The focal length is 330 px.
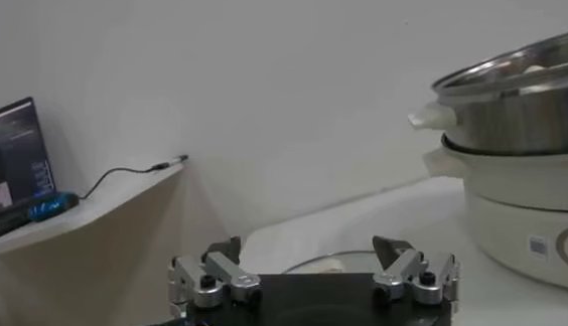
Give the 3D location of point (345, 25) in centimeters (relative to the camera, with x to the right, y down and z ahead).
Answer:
(12.6, -27.8, 66.8)

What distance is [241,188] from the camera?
0.768 m

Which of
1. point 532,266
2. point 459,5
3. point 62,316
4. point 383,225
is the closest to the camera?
point 532,266

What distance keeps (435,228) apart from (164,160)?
0.587 meters

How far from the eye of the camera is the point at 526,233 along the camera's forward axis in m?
0.310

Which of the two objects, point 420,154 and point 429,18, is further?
point 420,154

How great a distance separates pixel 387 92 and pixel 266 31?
281mm

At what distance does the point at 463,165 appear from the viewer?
355 mm

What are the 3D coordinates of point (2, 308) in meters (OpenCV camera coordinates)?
(-0.781, 0.403, 0.923)

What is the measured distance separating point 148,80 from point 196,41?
5.54 inches

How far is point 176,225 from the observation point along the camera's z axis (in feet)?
2.647

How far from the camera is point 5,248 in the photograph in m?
0.476

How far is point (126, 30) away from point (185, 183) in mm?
358

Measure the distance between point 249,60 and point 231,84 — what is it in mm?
63

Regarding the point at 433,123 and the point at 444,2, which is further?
the point at 444,2

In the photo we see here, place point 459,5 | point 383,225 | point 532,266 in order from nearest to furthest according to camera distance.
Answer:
1. point 532,266
2. point 383,225
3. point 459,5

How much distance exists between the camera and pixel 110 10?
0.713 metres

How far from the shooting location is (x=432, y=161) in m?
0.400

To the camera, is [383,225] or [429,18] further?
[429,18]

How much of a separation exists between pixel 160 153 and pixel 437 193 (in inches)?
23.72

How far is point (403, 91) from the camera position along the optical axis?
0.684m

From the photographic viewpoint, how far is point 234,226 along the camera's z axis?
0.791m

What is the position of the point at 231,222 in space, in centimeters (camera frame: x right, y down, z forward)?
(-12.6, 14.2, 79.0)
